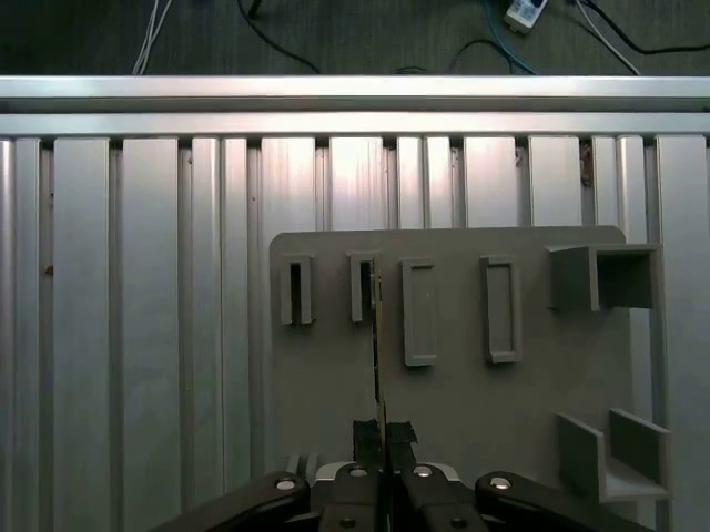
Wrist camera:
- What distance separates the ribbed aluminium table located at <144, 333> from the camera?
[A] 25.1 centimetres
[B] 13.4 centimetres
- A
- Find the distance between the flat grey fixture plate located at <466, 410> and the ribbed aluminium table located at <144, 333>.
[A] 18.9 centimetres
[B] 28.2 centimetres
- A
- Where along the depth axis is the spot at <206, 378>, counting from the camera?
[A] 53.6 centimetres
[B] 114.3 centimetres
[C] 25.2 centimetres
- C
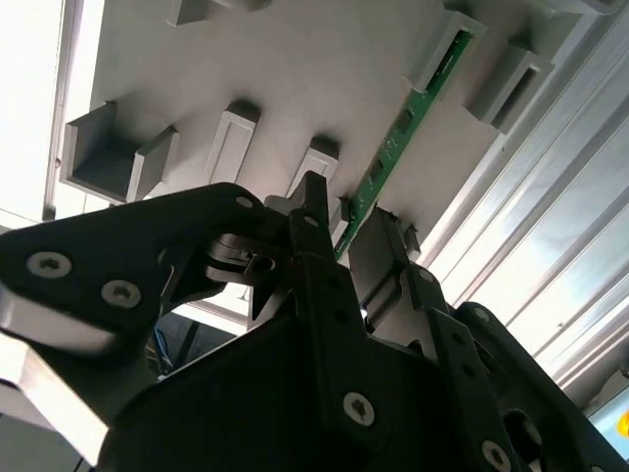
- What distance separates the ram located at <405, 122> from the camera?
[A] 20.0 centimetres
[B] 39.6 centimetres
- A
- Find the distance between the spot at <86, 248> and the ram located at <405, 122>.
[A] 63.4 centimetres
[B] 16.4 centimetres
[C] 32.2 centimetres
- B
- Where along the depth axis is the spot at <251, 353>, counting from the camera?
[A] 7.5 centimetres
[B] 15.1 centimetres
[C] 30.4 centimetres
[D] 3.7 centimetres
- A
